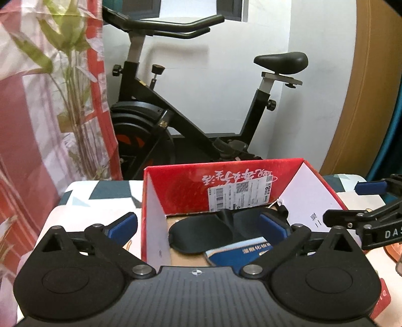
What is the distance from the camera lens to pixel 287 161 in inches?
12.73

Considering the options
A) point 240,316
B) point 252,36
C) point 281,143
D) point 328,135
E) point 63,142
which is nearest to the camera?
point 240,316

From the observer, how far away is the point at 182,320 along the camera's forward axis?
1.45 inches

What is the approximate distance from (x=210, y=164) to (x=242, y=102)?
2.798ft

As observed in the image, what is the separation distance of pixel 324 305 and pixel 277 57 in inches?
31.92

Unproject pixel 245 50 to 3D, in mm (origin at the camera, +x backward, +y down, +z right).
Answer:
(-849, -643, 263)

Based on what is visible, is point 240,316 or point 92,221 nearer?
point 240,316

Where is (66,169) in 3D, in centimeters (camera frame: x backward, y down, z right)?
(-40.3, 0.2, -34.1)

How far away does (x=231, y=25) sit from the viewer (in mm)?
763

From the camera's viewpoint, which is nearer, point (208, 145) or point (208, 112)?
point (208, 145)

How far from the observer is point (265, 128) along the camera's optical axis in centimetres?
114.7

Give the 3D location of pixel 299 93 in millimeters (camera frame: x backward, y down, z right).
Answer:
(-815, -392, 530)

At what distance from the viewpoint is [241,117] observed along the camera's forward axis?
3.532ft

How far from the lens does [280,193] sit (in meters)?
0.368

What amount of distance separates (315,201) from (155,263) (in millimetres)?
282

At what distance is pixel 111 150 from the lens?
0.663 metres

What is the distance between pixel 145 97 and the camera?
0.726 meters

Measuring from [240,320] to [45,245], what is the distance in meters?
0.087

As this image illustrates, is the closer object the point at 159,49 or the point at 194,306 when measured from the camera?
the point at 194,306

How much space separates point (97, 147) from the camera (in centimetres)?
56.2

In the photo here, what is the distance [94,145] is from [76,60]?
10.89 inches

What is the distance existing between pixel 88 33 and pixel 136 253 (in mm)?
597

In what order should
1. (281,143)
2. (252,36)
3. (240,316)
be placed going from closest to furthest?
(240,316), (252,36), (281,143)
